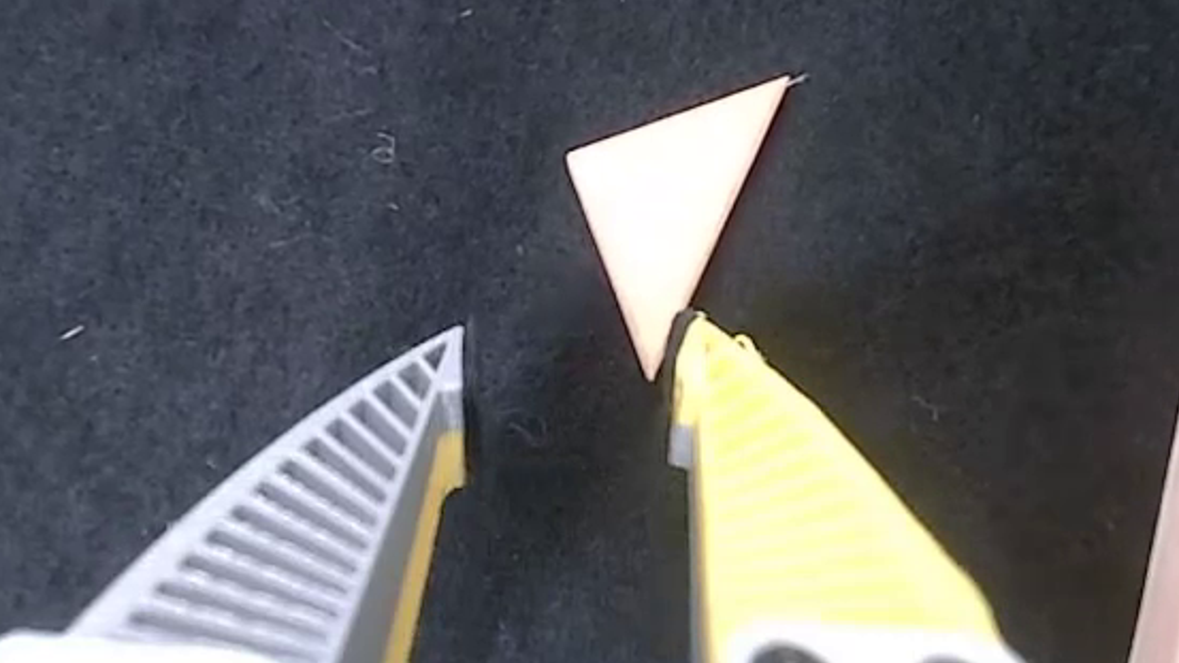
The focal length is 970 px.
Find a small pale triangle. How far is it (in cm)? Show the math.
Position in the image: (672, 207)
Edges: (571, 150), (724, 226)
Apparent span = √((724 - 571)² + (226 - 150)²) = 171 px
Physical span ≈ 2.6 cm
Distance from the camera = focal length · physical span / apparent span = 970 · 2.6 / 171 = 14.7 cm
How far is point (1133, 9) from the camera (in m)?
0.153
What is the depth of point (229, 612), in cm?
8.0
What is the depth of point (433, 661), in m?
0.145
